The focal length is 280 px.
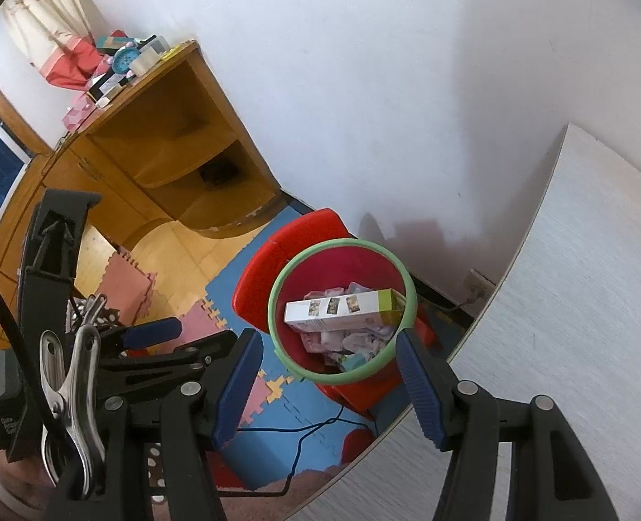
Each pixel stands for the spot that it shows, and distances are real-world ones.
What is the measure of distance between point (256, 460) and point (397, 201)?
3.006 ft

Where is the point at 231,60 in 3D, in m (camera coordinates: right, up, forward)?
(-0.210, 0.461, 0.502)

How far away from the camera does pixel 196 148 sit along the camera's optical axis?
2.895 feet

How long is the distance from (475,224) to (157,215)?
147.5cm

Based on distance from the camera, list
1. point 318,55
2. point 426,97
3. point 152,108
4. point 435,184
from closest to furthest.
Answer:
point 426,97 → point 318,55 → point 435,184 → point 152,108

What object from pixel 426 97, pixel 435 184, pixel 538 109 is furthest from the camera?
pixel 435 184

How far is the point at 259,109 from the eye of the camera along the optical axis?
0.629 meters

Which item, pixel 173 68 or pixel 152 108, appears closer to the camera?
pixel 173 68

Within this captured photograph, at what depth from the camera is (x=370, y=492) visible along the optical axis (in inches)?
3.77

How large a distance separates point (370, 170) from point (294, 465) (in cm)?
88.7

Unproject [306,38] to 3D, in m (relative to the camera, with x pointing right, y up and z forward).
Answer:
(-0.023, 0.329, 0.318)

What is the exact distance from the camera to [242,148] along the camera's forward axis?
88.4cm

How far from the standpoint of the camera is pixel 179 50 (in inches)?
20.18

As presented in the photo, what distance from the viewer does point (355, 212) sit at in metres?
0.735

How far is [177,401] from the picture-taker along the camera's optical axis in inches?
2.62

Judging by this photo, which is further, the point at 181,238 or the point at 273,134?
the point at 181,238

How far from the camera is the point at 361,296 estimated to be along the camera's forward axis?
44.6 centimetres

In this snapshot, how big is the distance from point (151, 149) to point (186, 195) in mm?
293

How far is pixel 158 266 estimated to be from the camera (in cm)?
129.2

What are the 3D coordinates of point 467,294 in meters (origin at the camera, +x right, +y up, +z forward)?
(0.343, -0.080, 0.586)

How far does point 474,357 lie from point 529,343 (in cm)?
3.1

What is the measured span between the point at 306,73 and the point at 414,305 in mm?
407

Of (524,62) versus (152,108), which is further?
(152,108)
